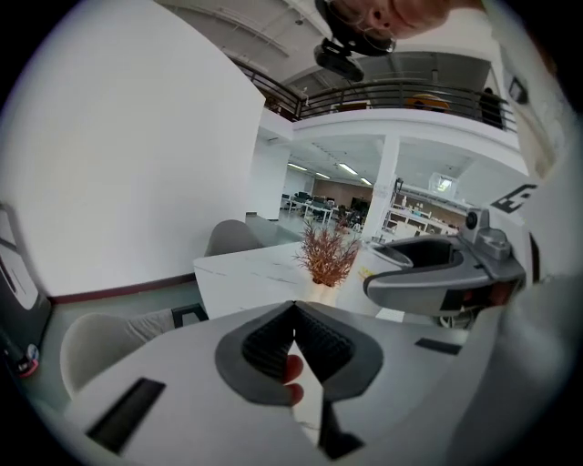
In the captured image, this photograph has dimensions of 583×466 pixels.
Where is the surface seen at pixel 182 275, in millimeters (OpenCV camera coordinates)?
(-1175, 457, 1205)

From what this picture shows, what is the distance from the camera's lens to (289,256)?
2.401ft

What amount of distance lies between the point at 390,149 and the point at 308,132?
2114 mm

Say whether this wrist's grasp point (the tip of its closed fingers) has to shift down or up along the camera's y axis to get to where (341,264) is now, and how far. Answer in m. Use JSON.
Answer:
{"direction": "down", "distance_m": 0.036}

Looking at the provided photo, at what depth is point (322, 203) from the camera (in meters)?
5.499

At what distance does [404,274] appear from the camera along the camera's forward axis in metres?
0.078

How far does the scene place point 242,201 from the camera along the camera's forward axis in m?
1.489

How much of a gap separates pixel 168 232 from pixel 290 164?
531.5 centimetres

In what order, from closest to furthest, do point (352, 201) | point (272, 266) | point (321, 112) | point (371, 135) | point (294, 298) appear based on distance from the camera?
point (294, 298), point (272, 266), point (371, 135), point (321, 112), point (352, 201)

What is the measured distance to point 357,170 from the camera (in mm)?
4826

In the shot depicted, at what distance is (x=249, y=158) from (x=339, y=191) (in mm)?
5130

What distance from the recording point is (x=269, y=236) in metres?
3.622

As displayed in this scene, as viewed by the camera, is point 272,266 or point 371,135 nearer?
point 272,266

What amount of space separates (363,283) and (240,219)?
1.614 m

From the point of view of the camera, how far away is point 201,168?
41.46 inches

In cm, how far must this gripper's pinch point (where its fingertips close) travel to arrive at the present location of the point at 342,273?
30.7

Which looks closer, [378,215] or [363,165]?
[378,215]

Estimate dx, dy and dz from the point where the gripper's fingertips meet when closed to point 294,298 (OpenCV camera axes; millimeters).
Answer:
(-1, 170, 325)

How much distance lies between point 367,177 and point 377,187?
3.444 m

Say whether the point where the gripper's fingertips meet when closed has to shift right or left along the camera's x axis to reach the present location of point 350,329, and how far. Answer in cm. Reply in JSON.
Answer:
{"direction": "right", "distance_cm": 2.2}

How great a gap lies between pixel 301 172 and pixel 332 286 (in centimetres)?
589.8

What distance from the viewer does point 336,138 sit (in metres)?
2.712

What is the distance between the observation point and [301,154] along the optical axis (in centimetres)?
496.9

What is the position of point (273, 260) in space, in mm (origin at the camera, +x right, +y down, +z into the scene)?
(-91, 136, 650)

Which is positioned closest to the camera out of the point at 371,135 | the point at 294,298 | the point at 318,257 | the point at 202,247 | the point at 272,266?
the point at 318,257

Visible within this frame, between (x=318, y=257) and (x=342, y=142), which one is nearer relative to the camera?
(x=318, y=257)

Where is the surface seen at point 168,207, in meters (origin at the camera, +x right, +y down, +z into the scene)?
(-1.084, -0.218, 0.957)
